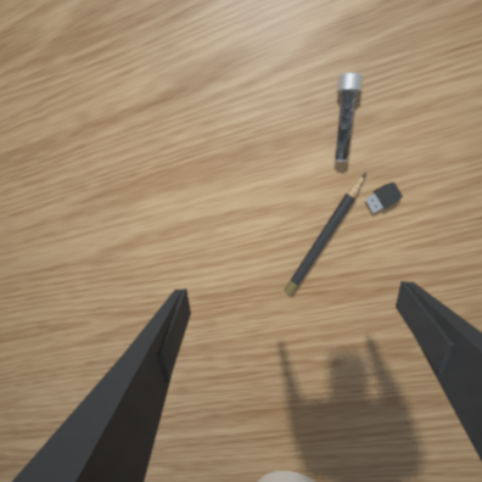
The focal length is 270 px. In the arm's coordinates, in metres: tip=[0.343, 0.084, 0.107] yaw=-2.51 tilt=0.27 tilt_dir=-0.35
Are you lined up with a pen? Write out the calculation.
Pen: pixel (324, 236)
Spot straight below the gripper: (300, 218)
Error right in the picture ≈ 0.022 m
Error up in the picture ≈ -0.015 m
Picture right, in the arm's axes = (cos(yaw), sin(yaw)) = (cos(-2.51), sin(-2.51)) = (-0.807, -0.590)
Picture up, in the arm's axes = (-sin(yaw), cos(yaw)) = (0.590, -0.807)
Move = error right × picture right + error up × picture up = 0.022 × (-0.807, -0.590) + (-0.015) × (0.590, -0.807) = (-0.027, -0.001) m
New position = tip + move = (0.343, 0.084) + (-0.027, -0.001) = (0.316, 0.083) m
Length of the move = √((-0.027)² + (-0.001)²) = 0.027 m
Lined up (within 0.02 m)? 0.027 ≥ 0.02, so no
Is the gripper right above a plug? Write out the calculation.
Plug: pixel (384, 196)
Spot straight below the gripper: (300, 218)
Error right in the picture ≈ 0.069 m
Error up in the picture ≈ 0.020 m
Picture right, in the arm's axes = (cos(yaw), sin(yaw)) = (cos(-2.51), sin(-2.51)) = (-0.807, -0.590)
Picture up, in the arm's axes = (-sin(yaw), cos(yaw)) = (0.590, -0.807)
Move = error right × picture right + error up × picture up = 0.069 × (-0.807, -0.590) + 0.020 × (0.590, -0.807) = (-0.044, -0.057) m
New position = tip + move = (0.343, 0.084) + (-0.044, -0.057) = (0.299, 0.027) m
Length of the move = √((-0.044)² + (-0.057)²) = 0.072 m
Lined up (within 0.02 m)? 0.072 ≥ 0.02, so no
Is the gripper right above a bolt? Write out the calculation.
Bolt: pixel (346, 110)
Spot straight below the gripper: (300, 218)
Error right in the picture ≈ 0.036 m
Error up in the picture ≈ 0.089 m
Picture right, in the arm's axes = (cos(yaw), sin(yaw)) = (cos(-2.51), sin(-2.51)) = (-0.807, -0.590)
Picture up, in the arm's axes = (-sin(yaw), cos(yaw)) = (0.590, -0.807)
Move = error right × picture right + error up × picture up = 0.036 × (-0.807, -0.590) + 0.089 × (0.590, -0.807) = (0.023, -0.093) m
New position = tip + move = (0.343, 0.084) + (0.023, -0.093) = (0.366, -0.009) m
Length of the move = √(0.023² + (-0.093)²) = 0.096 m
Lined up (within 0.02 m)? 0.096 ≥ 0.02, so no
